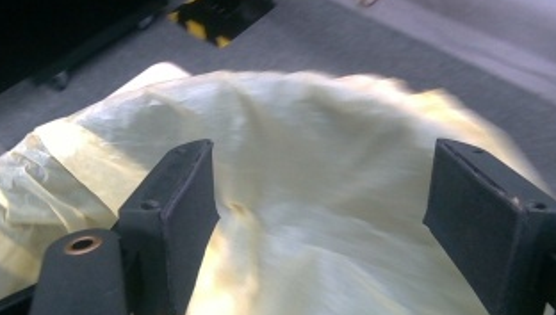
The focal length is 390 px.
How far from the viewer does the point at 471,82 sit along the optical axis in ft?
4.58

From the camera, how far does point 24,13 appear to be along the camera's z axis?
1.17m

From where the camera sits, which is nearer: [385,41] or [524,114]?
[524,114]

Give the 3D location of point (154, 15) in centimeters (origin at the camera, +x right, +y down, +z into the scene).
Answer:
(-50.9, -58.8, 157.4)

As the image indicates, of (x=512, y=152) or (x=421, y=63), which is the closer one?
(x=512, y=152)

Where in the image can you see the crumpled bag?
(310, 137)

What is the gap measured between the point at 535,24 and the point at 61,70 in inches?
74.40

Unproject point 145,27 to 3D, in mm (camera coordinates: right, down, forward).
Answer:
(-547, -538, 1581)

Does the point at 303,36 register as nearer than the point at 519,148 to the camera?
No

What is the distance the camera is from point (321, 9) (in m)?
1.64

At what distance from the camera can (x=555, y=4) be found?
164.6cm

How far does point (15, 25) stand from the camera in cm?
117.4

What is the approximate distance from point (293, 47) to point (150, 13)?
23.08 inches

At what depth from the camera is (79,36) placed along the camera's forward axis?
137.2 cm

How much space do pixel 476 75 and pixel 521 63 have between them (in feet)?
0.68

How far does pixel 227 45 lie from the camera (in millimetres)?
1523

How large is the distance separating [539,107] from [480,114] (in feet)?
0.73

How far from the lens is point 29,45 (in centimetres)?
125.2
